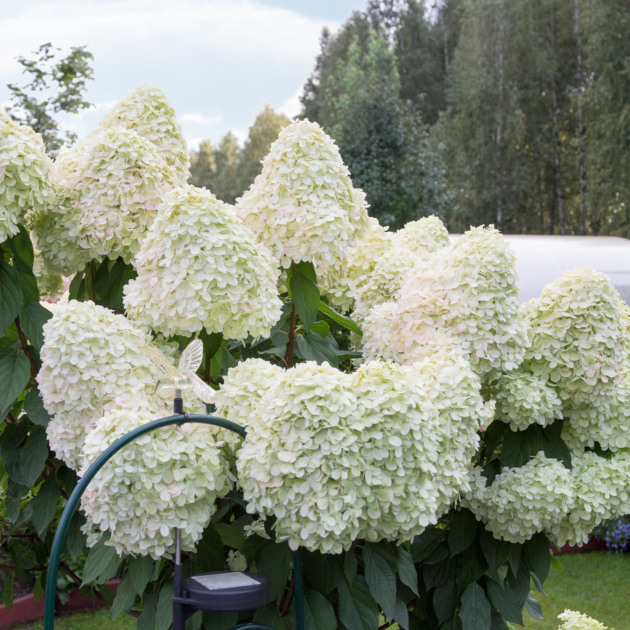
Whats the length of the round hydrangea flower head at (305, 459)
(a) 0.131 meters
(b) 0.201 meters
-> (b)
Looking at the clear acrylic hummingbird ornament at (180, 373), how wide is it?
(a) 0.012 meters
(b) 0.025 meters
(c) 0.105 meters
(d) 0.051 meters
-> (c)
The conical hydrangea bloom at (90, 373): how wide?
(a) 0.137 meters
(b) 0.273 meters
-> (a)
At what distance from the camera does the dark green leaf at (380, 576) appear?
(a) 2.156 meters
(b) 3.754 meters
(c) 1.238 meters
(d) 0.711 meters
-> (c)
Say the depth of the conical hydrangea bloom at (90, 373).
(a) 0.742 meters
(b) 1.210 meters
-> (b)
